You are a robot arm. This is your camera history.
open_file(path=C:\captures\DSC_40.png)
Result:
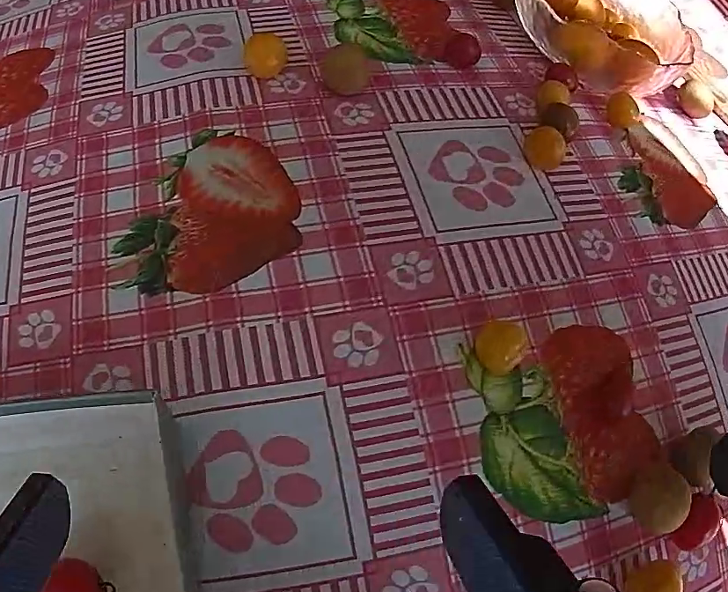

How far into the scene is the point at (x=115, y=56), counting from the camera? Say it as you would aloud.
eleven inches
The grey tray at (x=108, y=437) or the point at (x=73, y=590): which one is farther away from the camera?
the grey tray at (x=108, y=437)
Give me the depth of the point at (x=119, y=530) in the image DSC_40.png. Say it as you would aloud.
six inches
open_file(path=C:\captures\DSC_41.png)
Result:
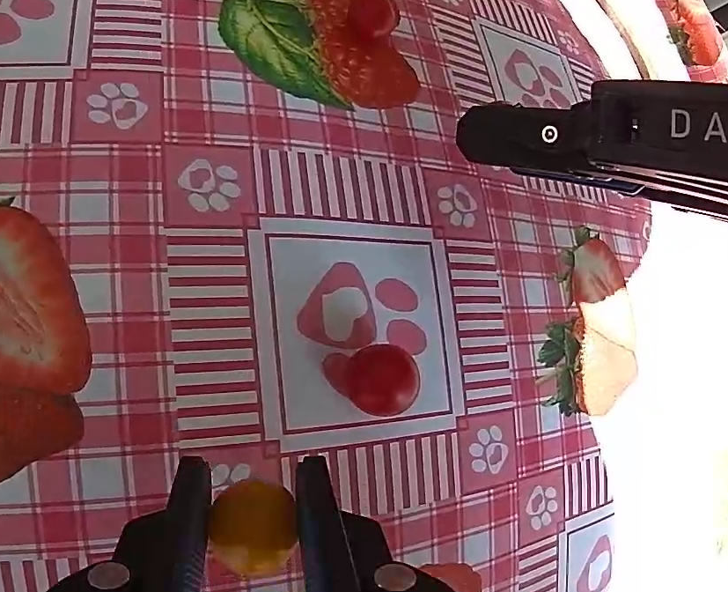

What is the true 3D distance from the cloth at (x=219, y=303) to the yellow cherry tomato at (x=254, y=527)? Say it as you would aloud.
three inches
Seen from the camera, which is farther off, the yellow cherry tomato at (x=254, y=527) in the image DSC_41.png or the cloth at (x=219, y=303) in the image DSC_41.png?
the cloth
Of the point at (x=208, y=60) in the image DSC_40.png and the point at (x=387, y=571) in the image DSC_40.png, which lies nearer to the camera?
the point at (x=387, y=571) in the image DSC_40.png
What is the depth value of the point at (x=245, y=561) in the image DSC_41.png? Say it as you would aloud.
four inches
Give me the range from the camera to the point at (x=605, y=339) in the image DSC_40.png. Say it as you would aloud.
nine inches
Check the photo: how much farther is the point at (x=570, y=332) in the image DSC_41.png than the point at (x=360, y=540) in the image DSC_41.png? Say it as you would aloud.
six inches
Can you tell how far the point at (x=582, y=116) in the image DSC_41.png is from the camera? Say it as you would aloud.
five inches
